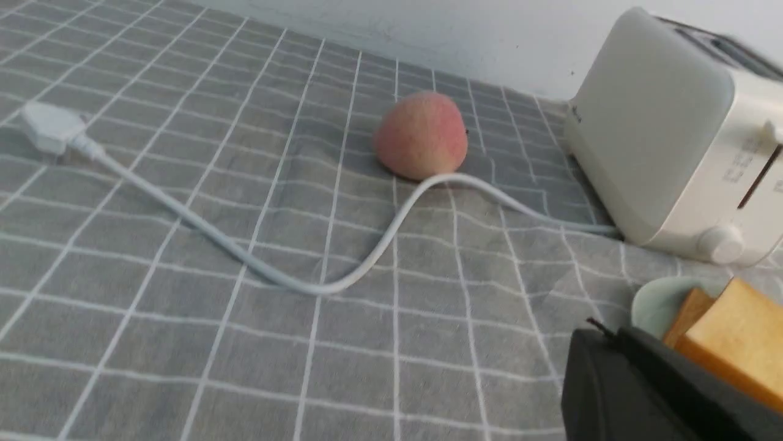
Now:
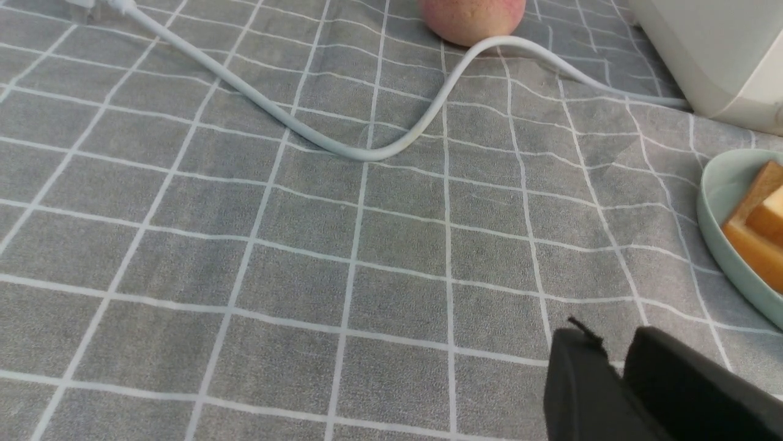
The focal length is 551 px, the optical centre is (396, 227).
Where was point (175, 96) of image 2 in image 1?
[138, 235]
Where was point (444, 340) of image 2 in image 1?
out of view
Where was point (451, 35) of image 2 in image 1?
[402, 170]
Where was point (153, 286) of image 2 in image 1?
[103, 431]
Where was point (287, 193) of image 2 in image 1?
[240, 331]
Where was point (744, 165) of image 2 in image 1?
[671, 291]
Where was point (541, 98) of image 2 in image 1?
[484, 228]
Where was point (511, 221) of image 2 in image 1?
[457, 351]
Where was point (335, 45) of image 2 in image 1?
[294, 182]
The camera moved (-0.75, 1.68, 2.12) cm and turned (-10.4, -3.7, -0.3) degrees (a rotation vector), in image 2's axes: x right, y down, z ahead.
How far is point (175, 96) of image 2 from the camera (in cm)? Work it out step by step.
Same point in image 1: (138, 235)
Lens distortion: small
Corrected for the turn = (138, 235) rotated by (10.4, 3.7, 0.3) degrees = (177, 134)
Shift in y = 134 - 96 = 38 px
Pixels from centre = 134 - 227 = -93 px
Depth = (focal length × move down - pixels from centre × move ahead) / shift = (551 × 1.68 - (-93) × 2.12) / 38 = (925.68 - (-197.16)) / 38 = 1122.84 / 38 = 29.5 cm
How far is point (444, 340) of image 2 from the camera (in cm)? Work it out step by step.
Same point in image 1: out of view, so can't triangulate
Depth ≈ 23.4 cm
